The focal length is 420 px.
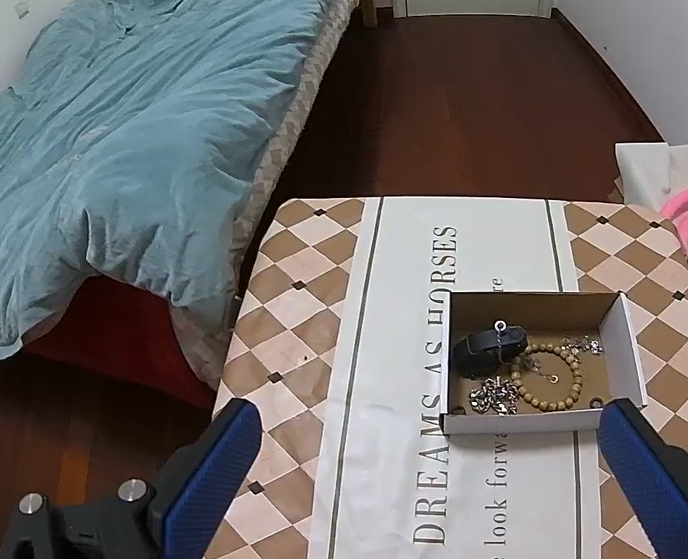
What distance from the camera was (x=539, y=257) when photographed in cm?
47.0

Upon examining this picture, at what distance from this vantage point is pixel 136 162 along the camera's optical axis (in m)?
0.48

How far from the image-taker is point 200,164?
1.657 ft

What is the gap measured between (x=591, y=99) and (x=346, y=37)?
132.2cm

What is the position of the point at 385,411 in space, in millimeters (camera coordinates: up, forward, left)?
(-131, 402, -39)

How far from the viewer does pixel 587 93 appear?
4.623 feet

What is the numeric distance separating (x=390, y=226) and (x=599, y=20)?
1.74 metres

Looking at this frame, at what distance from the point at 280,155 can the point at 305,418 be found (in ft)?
1.60

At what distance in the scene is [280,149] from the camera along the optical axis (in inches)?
28.90

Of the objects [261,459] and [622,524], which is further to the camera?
[261,459]

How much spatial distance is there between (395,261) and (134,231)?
1.056 feet

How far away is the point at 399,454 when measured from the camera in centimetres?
37.4

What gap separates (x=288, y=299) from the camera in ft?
1.65

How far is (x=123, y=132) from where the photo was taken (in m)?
0.51

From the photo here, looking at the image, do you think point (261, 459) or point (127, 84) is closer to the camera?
point (261, 459)

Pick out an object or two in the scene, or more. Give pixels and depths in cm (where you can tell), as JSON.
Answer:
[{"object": "blue duvet", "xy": [104, 138]}, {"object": "checked cloth", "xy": [302, 308], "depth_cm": 49.3}, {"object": "wooden bead bracelet", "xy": [551, 380]}, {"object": "shallow white cardboard box", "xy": [624, 349], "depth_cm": 32.5}]

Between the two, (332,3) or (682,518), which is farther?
(332,3)

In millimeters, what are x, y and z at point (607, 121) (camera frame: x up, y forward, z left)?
(621, 1287, -979)
